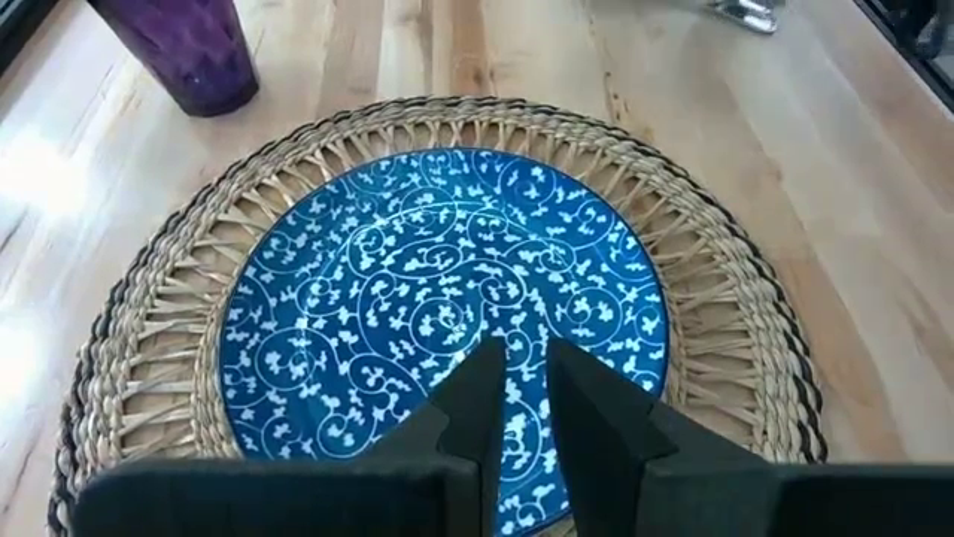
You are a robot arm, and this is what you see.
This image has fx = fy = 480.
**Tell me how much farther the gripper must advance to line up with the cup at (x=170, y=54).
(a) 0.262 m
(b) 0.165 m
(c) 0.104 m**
(a)

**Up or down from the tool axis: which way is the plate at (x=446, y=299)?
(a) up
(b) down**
(b)

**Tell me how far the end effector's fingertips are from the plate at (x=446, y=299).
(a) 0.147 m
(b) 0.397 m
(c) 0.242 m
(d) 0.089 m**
(a)

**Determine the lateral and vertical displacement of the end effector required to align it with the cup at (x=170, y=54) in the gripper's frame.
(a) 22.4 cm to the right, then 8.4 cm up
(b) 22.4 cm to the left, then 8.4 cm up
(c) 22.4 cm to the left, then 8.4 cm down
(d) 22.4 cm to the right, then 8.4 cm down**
(b)

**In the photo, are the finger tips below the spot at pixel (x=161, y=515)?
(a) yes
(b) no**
(b)

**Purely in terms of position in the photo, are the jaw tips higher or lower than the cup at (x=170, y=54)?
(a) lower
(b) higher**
(a)

